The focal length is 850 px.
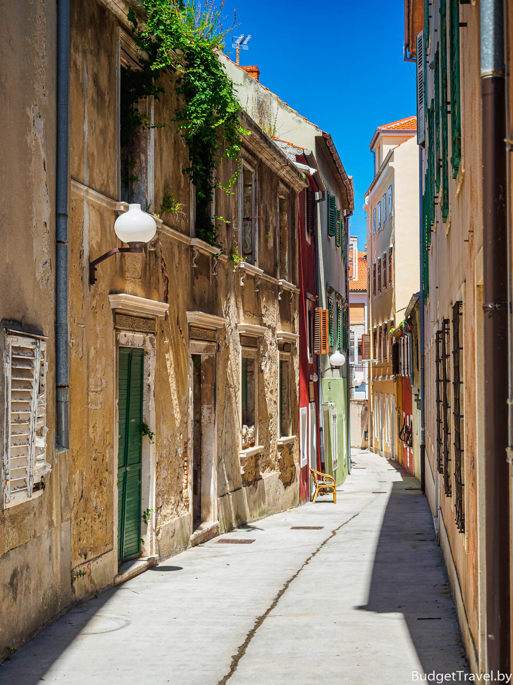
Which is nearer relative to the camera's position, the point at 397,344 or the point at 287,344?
the point at 287,344

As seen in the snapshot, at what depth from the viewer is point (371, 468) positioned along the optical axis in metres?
34.1

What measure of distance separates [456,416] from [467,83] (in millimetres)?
2571

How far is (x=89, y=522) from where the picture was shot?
7895 millimetres

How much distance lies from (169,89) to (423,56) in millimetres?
10251

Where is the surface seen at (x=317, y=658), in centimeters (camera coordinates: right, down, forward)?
(43, 223, 598)

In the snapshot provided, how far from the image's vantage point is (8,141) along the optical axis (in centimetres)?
619

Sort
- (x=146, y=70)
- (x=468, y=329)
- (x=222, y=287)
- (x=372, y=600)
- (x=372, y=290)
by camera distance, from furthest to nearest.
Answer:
(x=372, y=290), (x=222, y=287), (x=146, y=70), (x=372, y=600), (x=468, y=329)

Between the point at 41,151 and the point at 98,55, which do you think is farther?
the point at 98,55

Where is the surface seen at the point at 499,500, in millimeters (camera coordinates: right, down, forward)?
(1074, 698, 3738)

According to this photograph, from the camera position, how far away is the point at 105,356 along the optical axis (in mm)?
8391

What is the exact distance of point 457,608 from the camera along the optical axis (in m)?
6.80

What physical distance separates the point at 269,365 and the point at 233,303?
293 centimetres

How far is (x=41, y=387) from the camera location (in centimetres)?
668

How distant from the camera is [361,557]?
10656mm

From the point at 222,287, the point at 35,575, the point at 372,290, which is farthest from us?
the point at 372,290

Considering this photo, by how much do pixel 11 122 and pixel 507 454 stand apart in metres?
4.44

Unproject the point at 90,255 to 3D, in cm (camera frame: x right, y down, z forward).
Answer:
(-160, -83, 810)

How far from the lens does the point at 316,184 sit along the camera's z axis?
2294 cm

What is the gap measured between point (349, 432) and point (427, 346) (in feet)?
50.1

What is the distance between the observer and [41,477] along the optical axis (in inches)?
261

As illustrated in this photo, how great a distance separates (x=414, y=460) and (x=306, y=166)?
41.0ft

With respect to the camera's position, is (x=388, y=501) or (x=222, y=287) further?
(x=388, y=501)
